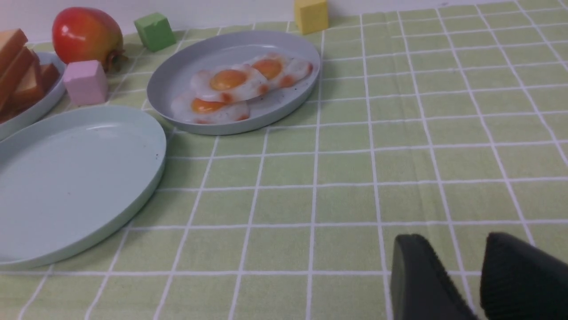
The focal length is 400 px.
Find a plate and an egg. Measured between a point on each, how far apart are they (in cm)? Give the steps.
Plate: pixel (231, 48), depth ≈ 49.8 cm
Egg: pixel (229, 85), depth ≈ 40.8 cm
Offset across the image ≈ 6.5 cm
Depth offset = 49.8 − 40.8 = 9.0 cm
Distance = √(offset across the image² + depth offset²) = √(6.5² + 9.0²) = 11.1 cm
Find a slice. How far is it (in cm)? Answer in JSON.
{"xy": [12, 37], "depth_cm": 44.0}
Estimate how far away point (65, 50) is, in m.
0.46
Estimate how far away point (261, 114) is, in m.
0.37
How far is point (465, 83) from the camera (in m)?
0.39
